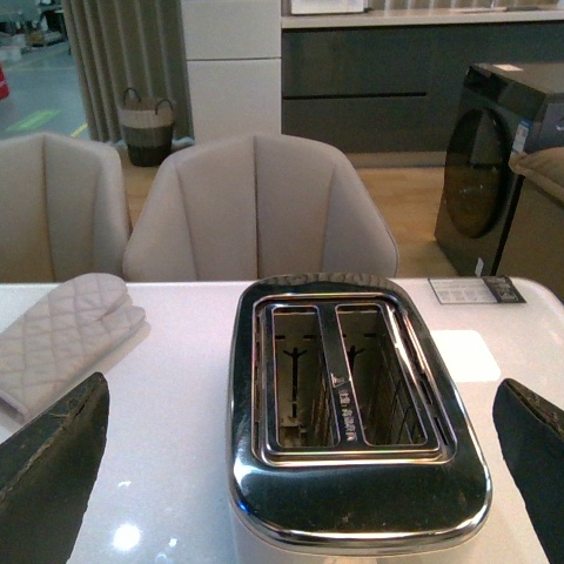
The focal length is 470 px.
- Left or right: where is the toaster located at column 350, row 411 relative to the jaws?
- Right
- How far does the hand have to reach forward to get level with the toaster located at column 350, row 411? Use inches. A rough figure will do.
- 6 in
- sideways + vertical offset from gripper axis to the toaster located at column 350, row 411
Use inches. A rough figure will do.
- 2 in to the right; 6 in down
